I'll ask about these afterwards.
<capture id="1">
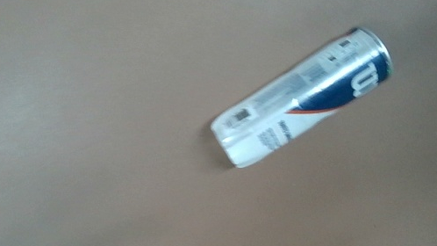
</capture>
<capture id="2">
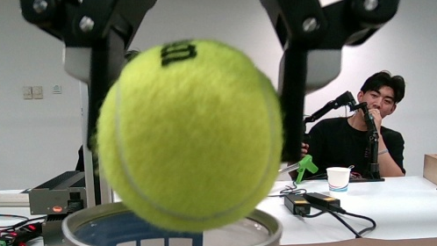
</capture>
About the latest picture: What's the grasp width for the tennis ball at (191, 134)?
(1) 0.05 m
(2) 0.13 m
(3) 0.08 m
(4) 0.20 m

1

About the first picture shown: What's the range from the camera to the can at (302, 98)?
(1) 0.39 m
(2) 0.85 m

1

